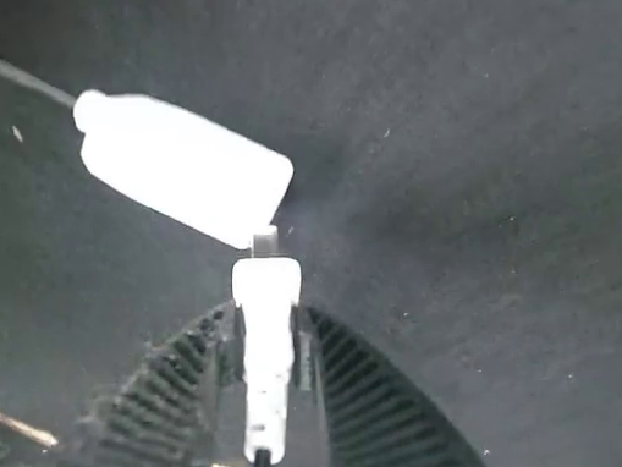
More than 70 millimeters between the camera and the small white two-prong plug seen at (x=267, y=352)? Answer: yes
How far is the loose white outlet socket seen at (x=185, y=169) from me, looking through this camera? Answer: approx. 141 millimeters
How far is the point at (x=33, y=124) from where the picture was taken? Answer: approx. 160 millimeters
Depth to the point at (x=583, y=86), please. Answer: approx. 146 millimeters
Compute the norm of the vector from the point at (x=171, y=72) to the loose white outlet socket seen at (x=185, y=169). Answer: approx. 29 millimeters
